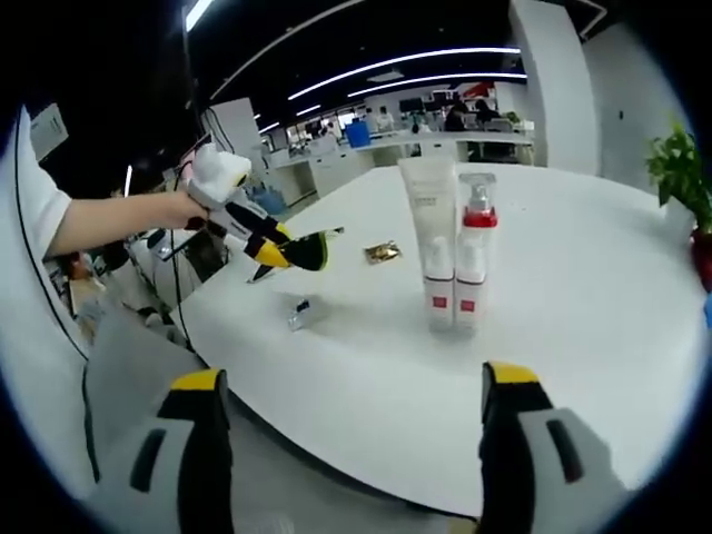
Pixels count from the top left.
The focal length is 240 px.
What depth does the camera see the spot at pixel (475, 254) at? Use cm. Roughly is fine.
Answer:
The depth is 19 cm.
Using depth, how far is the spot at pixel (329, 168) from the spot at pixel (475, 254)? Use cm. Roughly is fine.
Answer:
Looks like 293 cm.
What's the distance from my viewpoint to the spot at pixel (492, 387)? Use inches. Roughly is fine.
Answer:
Maybe 3 in.
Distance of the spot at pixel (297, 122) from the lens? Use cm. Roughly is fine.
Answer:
It's 481 cm away.
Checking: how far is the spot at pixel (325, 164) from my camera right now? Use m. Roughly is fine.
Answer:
Estimated at 2.81 m.
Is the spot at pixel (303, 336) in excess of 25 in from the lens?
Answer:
no
